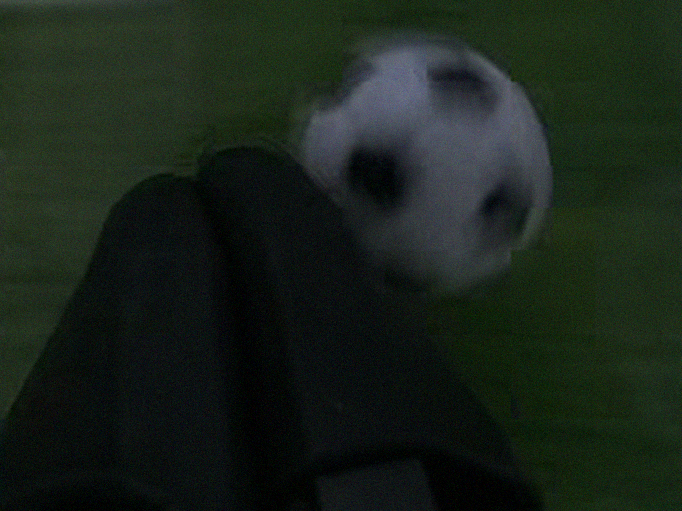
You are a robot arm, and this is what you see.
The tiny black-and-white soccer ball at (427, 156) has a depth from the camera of 9.4 cm.
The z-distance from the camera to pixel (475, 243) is 9.8 cm.
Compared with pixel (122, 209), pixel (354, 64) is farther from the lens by 2.7 cm.
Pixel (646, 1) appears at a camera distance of 12.8 cm.
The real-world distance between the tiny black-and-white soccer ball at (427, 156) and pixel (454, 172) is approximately 0.3 cm.
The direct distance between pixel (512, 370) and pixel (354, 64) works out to 3.8 cm.
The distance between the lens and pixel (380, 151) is 9.4 cm.
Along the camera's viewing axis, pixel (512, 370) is 10.9 cm out.
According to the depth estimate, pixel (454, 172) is 9.5 cm from the camera.
